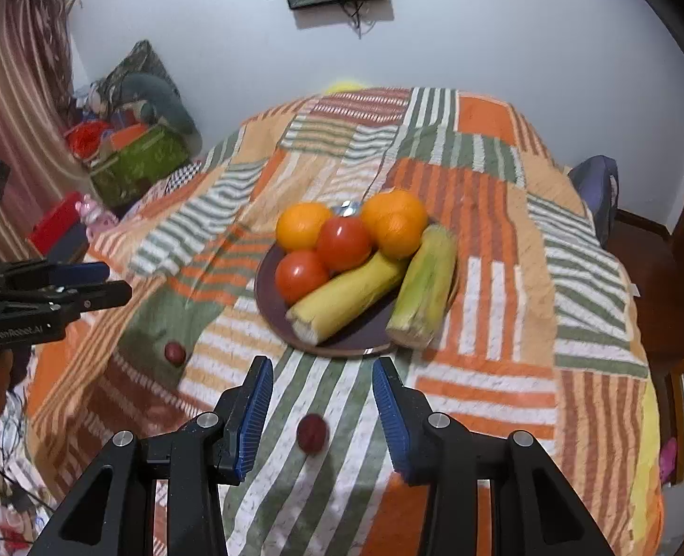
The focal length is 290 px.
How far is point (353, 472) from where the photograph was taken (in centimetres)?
15.2

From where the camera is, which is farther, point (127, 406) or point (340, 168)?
point (340, 168)

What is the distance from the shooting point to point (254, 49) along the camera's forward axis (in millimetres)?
996

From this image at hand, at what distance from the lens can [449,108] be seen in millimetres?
488

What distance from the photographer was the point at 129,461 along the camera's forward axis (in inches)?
1.90

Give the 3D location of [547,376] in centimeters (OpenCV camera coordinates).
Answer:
(16.4, 7.4, 17.7)

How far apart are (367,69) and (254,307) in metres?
1.217

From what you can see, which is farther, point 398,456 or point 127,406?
point 127,406

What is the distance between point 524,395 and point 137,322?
36.5 cm

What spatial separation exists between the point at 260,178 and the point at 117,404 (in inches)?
14.59

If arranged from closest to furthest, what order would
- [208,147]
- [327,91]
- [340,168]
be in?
[340,168], [327,91], [208,147]

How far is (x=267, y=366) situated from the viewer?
106mm

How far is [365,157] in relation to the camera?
1.431 ft

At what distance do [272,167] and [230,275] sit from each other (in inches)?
8.86

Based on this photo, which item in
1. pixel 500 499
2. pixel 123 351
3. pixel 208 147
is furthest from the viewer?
pixel 208 147

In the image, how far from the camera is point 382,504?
13.5 centimetres

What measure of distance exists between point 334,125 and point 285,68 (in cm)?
93.9

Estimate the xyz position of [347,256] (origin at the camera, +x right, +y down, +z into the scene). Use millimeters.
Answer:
(4, -17, 225)

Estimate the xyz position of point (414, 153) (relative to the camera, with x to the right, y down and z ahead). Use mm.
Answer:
(111, -187, 399)

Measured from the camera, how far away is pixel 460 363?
0.654 ft

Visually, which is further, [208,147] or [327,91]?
[208,147]

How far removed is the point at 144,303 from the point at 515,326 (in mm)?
366

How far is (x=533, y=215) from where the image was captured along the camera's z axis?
327mm
